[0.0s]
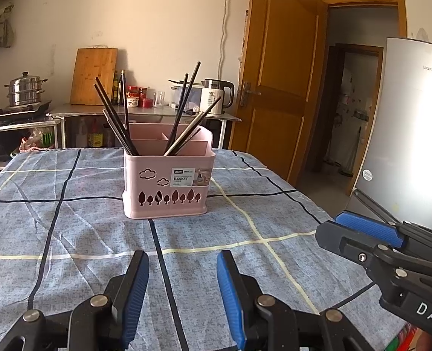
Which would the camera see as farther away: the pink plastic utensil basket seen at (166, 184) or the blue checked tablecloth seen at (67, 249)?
The pink plastic utensil basket.
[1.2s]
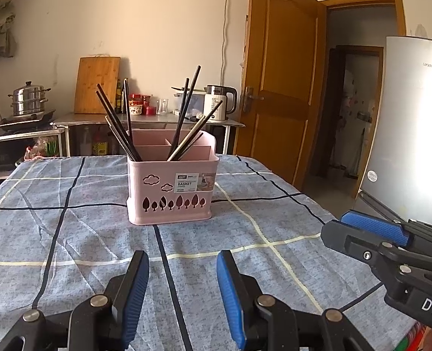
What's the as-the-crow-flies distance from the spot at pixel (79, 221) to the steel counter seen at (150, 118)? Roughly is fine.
1.21 metres.
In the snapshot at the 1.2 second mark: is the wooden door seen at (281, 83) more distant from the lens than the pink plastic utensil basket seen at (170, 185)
Yes.
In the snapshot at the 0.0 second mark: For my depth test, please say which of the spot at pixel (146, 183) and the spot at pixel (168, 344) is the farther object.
The spot at pixel (146, 183).
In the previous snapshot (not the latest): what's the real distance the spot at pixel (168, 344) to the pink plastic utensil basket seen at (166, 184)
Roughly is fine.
0.25 metres.
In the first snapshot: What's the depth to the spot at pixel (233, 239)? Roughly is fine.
0.36 metres.
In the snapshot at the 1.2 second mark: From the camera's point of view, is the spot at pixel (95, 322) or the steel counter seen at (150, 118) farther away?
The steel counter seen at (150, 118).
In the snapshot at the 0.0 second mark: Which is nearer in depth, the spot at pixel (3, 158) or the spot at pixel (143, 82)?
The spot at pixel (3, 158).
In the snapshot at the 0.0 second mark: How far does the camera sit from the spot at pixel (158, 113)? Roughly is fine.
1.34 metres.
